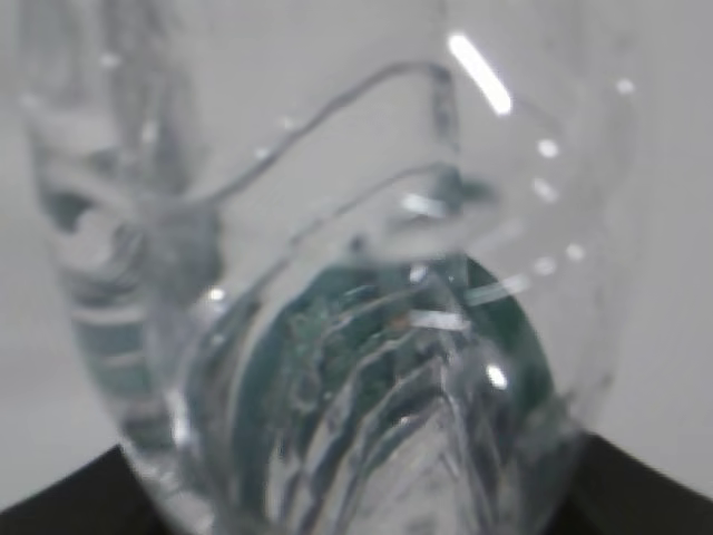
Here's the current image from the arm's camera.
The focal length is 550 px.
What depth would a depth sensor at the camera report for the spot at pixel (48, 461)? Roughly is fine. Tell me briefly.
About 0.27 metres.

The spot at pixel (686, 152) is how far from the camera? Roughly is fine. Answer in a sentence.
It's 0.33 metres away.

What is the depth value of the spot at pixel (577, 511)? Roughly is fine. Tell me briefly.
Approximately 0.06 metres.

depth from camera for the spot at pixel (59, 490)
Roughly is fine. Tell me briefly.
Looks like 0.07 metres.

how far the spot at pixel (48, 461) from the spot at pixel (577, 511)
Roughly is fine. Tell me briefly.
0.28 metres or so.

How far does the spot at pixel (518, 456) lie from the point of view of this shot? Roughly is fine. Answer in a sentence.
Its depth is about 0.09 metres.

